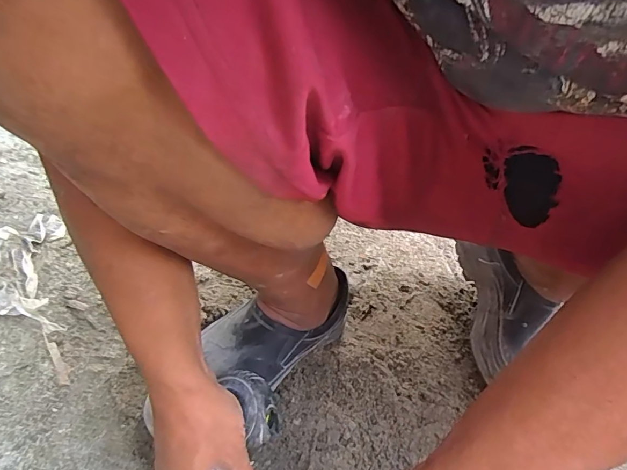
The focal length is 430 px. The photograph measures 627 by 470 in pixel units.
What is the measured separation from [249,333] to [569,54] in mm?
353

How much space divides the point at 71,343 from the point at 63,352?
1.5cm

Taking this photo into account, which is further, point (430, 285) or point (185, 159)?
point (430, 285)

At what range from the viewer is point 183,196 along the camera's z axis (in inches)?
8.46

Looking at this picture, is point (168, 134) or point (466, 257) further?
point (466, 257)

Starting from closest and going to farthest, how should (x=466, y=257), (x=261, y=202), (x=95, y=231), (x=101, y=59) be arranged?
(x=101, y=59)
(x=261, y=202)
(x=95, y=231)
(x=466, y=257)

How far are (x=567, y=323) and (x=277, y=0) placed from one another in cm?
21.7

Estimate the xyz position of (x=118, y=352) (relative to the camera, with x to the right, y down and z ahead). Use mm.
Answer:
(-225, 136, 471)

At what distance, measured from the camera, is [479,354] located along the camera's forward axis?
540 millimetres

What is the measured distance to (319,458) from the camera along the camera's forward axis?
1.394 feet

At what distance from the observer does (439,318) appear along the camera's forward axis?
0.605m

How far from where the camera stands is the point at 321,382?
0.489 metres

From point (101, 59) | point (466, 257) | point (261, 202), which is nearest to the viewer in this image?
point (101, 59)

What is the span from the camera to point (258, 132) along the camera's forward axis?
0.179 m

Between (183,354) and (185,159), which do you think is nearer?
(185,159)

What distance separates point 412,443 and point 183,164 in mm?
413

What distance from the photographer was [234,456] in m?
0.309

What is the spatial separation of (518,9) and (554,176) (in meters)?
0.168

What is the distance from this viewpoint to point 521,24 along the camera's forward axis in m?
0.177

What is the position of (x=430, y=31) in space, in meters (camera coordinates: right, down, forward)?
(0.055, -0.096, 0.219)

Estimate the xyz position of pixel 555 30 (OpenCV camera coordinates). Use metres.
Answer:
(0.090, -0.076, 0.174)

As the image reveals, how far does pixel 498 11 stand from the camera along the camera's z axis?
17.5cm

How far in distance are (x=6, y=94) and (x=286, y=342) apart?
0.340m
